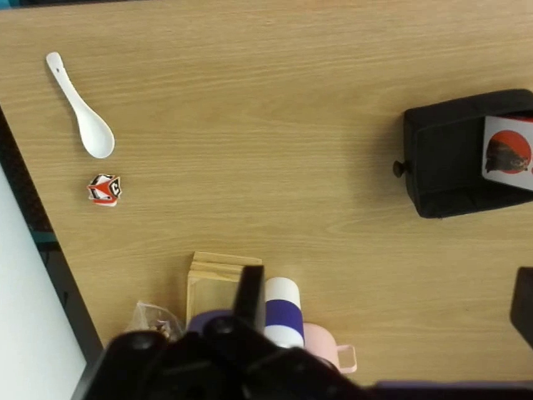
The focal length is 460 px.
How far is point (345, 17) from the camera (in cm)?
56.0
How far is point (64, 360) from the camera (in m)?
0.925
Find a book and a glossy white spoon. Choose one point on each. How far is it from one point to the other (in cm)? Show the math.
Book: pixel (524, 149), depth ≈ 59.1 cm
Glossy white spoon: pixel (94, 130), depth ≈ 63.3 cm
Gap across the image ≈ 57.4 cm
Depth gap = 63.3 - 59.1 = 4.2 cm
Distance = √(gap across the image² + depth gap²) = √(57.4² + 4.2²) = 57.6 cm
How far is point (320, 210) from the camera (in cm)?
71.9
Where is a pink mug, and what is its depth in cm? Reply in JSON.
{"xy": [322, 345], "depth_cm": 82.9}
